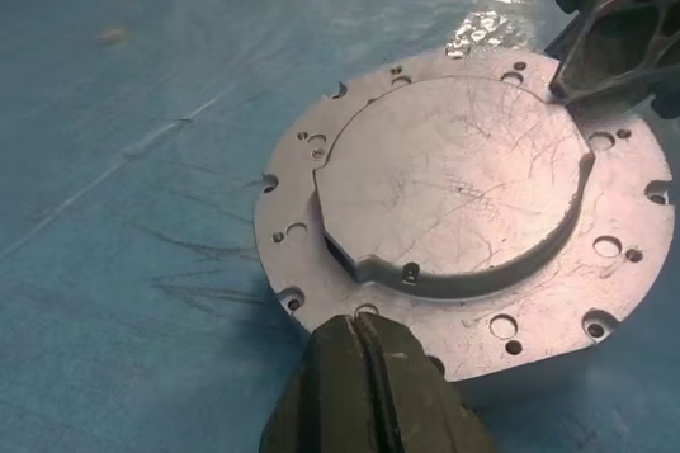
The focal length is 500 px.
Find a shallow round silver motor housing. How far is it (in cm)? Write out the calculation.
Pixel: (437, 199)
Endpoints: (264, 265), (664, 158)
Apparent size = √((664 − 264)² + (265 − 158)²) = 414 px
Physical size ≈ 9.6 cm
Depth = focal length × physical size ÷ apparent size = 500 × 9.6 ÷ 414 = 11.6 cm
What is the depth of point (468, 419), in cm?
6.8
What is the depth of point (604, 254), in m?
0.107
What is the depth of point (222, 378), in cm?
14.6
